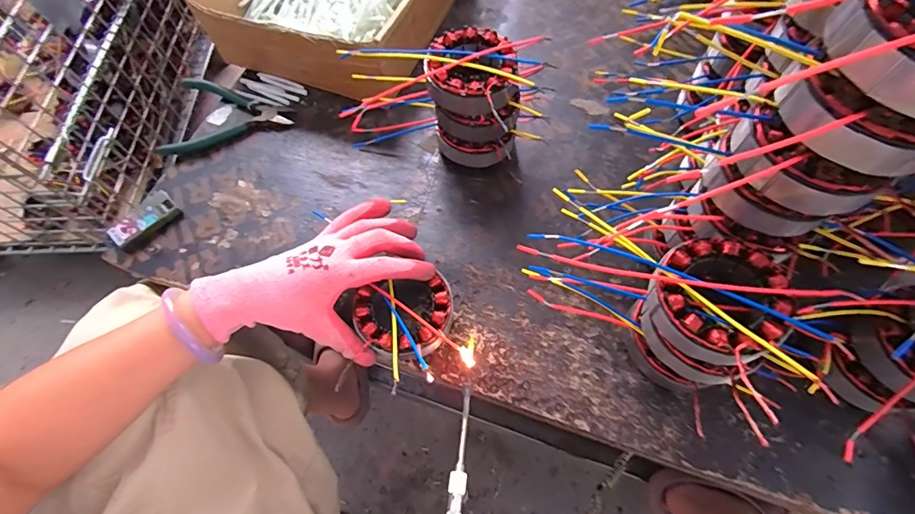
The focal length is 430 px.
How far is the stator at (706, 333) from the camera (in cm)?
30.5
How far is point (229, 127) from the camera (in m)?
0.520
